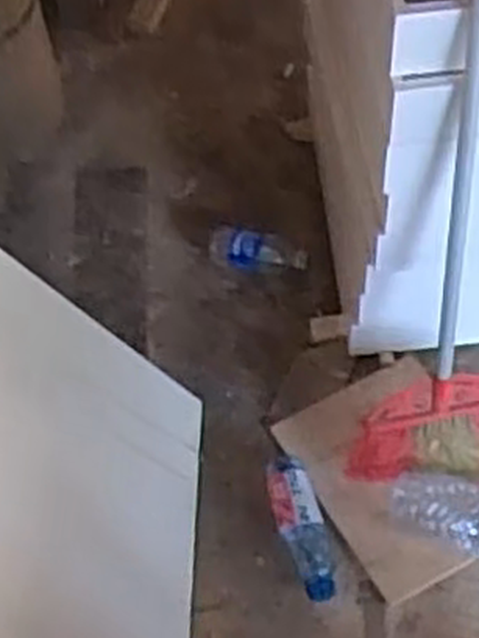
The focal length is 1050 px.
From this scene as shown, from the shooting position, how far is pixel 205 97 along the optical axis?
200.9 centimetres

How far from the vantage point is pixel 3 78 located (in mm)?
1710

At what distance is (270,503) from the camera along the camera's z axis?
146.2cm

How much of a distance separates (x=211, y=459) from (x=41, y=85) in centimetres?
71.2

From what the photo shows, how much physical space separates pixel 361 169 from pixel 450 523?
1.629 feet

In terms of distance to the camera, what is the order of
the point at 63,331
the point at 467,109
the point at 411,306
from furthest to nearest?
the point at 411,306
the point at 63,331
the point at 467,109

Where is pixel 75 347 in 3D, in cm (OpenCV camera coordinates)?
(-21.0, 3.8, 135.2)

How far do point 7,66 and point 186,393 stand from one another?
1.961ft

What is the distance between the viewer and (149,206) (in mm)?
1792

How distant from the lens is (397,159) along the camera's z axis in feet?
4.09

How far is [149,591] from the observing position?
4.442ft

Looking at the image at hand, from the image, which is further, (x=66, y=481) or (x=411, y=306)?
(x=411, y=306)

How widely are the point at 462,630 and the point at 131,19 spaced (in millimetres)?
1296

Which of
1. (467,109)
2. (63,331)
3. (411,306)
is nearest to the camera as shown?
(467,109)

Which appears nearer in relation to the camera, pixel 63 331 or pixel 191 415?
pixel 63 331

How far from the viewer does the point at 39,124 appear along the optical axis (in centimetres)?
179.4

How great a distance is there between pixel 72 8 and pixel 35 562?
1157mm

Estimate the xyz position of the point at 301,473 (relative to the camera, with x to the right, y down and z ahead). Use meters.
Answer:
(0.087, 0.216, 1.443)

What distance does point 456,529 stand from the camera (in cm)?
141.4

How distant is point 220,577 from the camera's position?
1.42 m

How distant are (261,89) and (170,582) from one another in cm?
101.2

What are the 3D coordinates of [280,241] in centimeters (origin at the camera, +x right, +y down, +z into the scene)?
(6.5, -12.2, 169.9)
